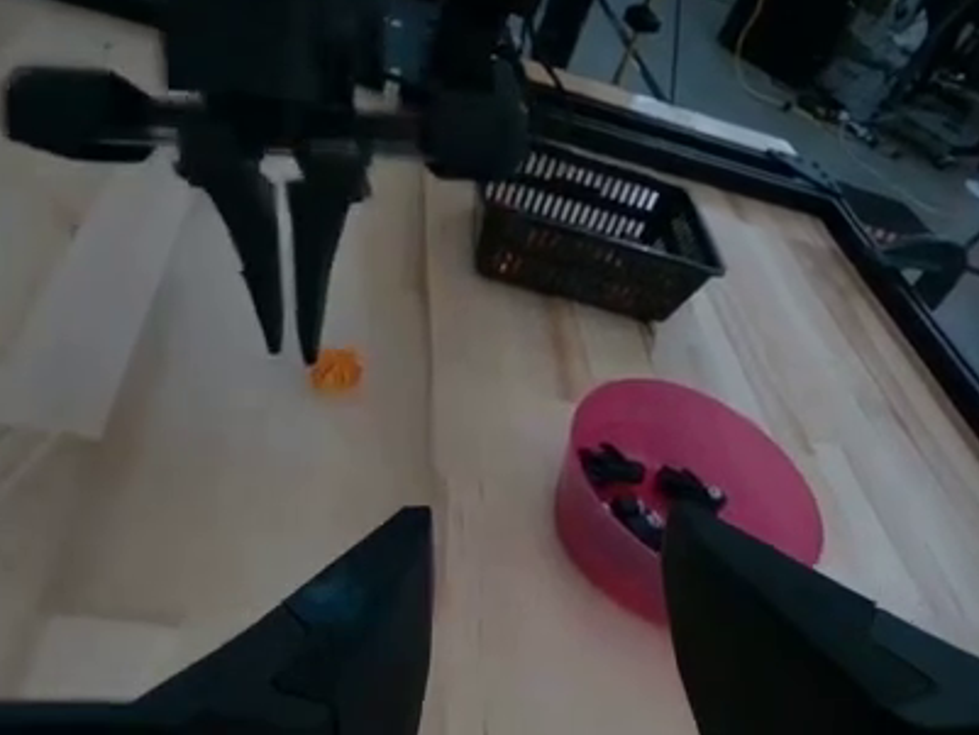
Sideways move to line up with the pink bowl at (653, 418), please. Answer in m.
right: 0.079 m
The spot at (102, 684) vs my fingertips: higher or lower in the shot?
lower
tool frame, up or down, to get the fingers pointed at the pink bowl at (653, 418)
down
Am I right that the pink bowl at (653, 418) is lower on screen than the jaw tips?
no
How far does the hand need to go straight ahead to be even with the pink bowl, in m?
0.268 m
